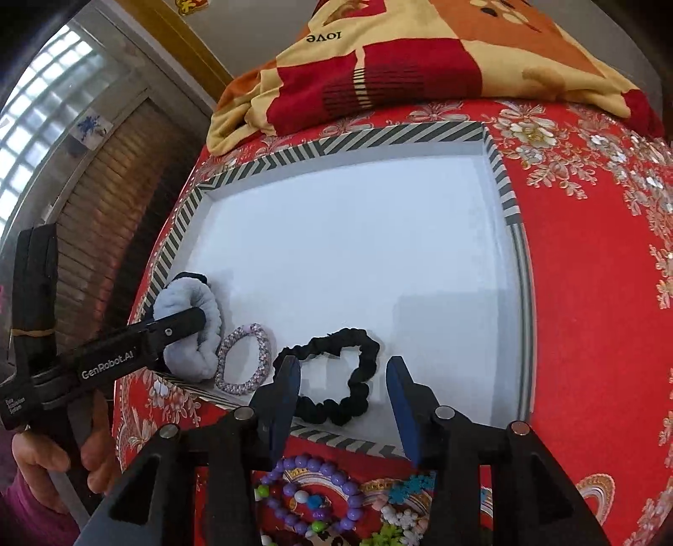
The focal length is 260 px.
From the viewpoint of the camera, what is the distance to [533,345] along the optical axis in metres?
0.091

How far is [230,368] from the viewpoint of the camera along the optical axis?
19.1 centimetres

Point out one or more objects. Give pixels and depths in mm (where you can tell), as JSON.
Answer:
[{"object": "black scrunchie", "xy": [337, 378], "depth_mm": 157}, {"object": "lilac beaded bracelet", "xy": [244, 357]}, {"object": "fluffy light-blue scrunchie", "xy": [206, 311], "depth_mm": 192}, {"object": "white tray", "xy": [511, 202], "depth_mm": 120}]

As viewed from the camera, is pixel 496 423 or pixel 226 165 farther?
pixel 226 165

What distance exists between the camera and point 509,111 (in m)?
0.182

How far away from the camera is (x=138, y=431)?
0.222m

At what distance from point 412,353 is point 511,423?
8.2 cm

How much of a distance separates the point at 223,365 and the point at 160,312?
6.7 centimetres

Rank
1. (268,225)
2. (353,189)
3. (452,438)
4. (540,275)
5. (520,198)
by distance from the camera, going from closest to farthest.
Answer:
(452,438) < (540,275) < (520,198) < (353,189) < (268,225)

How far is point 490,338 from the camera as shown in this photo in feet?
0.427

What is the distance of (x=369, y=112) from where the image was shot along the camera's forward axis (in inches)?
9.98

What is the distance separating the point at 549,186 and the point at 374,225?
154mm

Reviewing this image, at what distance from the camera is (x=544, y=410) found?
0.336ft

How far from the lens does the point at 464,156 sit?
17.9 centimetres

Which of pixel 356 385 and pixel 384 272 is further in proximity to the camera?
pixel 384 272

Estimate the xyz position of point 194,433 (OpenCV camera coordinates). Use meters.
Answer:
(-0.049, 0.046, 0.069)

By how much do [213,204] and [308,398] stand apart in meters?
0.279

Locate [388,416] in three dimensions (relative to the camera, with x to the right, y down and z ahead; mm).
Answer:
(29, 69, 137)
